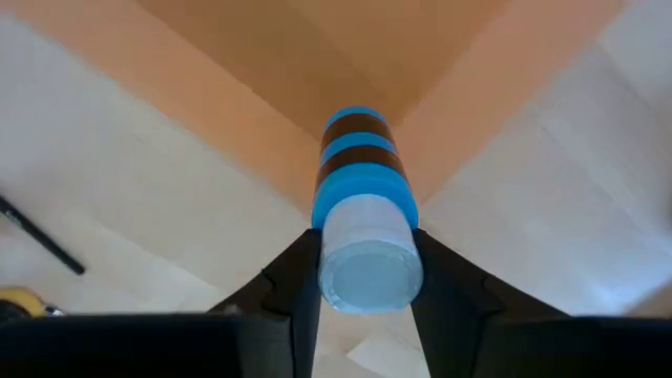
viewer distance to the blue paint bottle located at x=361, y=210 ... 0.090 metres
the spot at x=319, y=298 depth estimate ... 0.092 metres
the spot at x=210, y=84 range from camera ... 0.194 metres
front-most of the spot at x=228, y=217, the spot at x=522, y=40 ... the spot at x=522, y=40
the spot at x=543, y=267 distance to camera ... 0.260 metres
